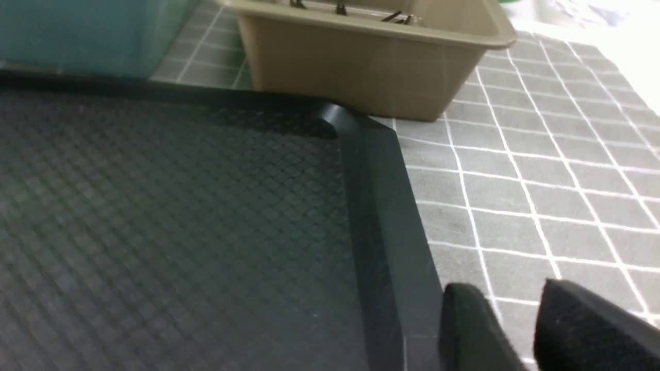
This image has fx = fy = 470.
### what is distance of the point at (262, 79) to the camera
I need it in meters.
In camera coordinates, the point at (262, 79) has a depth of 0.385 meters.

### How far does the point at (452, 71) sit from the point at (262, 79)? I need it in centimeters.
The point at (262, 79) and the point at (452, 71) sit about 15.3 centimeters from each other.

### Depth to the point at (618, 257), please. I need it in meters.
The estimated depth of the point at (618, 257) from the camera is 0.318 meters.

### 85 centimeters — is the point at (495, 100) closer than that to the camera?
Yes

